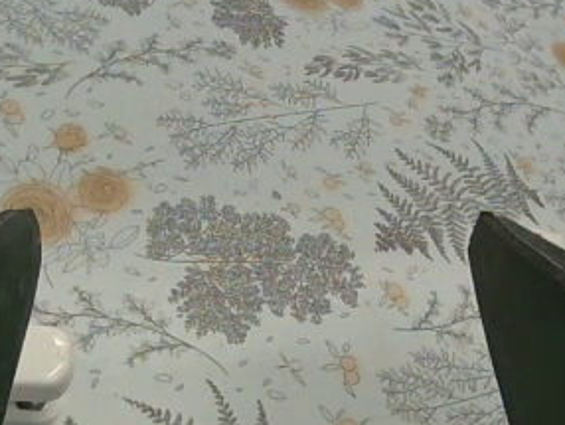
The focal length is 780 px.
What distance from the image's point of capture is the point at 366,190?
507 mm

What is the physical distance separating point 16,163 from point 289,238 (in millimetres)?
161

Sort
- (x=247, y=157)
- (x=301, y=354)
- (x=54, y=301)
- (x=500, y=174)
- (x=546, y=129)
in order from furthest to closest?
(x=546, y=129), (x=500, y=174), (x=247, y=157), (x=301, y=354), (x=54, y=301)

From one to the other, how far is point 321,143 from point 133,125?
126 millimetres

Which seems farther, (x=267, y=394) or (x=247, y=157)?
(x=247, y=157)

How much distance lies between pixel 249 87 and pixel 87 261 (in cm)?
17.4

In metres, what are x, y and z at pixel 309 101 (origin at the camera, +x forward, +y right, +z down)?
(0.530, 0.018, -0.076)

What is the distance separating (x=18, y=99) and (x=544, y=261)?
385 mm

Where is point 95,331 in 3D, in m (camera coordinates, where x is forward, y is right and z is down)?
(0.388, -0.093, 0.058)

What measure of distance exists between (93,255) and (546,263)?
0.324 m

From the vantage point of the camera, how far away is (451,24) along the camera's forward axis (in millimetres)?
643

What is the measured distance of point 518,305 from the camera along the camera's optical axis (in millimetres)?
126

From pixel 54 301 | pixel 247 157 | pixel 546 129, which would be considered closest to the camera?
pixel 54 301

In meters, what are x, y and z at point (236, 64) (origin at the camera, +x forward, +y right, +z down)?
(0.523, -0.032, -0.101)

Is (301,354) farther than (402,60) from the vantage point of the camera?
No

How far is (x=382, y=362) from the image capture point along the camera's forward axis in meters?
0.442

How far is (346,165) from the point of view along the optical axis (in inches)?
20.15

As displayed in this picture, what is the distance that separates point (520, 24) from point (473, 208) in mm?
237

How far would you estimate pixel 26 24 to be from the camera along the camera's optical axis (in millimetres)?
472

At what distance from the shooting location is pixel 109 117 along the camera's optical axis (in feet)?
1.507

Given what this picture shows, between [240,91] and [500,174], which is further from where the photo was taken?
[500,174]

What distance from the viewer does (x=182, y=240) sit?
43.4cm

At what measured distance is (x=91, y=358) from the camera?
38.0cm
